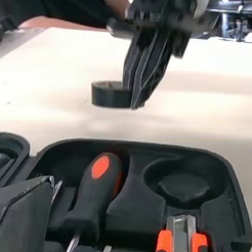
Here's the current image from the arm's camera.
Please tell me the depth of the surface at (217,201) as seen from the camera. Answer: The photo places the surface at (217,201) at a depth of 247 mm.
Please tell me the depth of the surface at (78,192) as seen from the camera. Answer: The photo places the surface at (78,192) at a depth of 260 mm.
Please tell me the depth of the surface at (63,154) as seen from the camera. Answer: The photo places the surface at (63,154) at a depth of 305 mm.
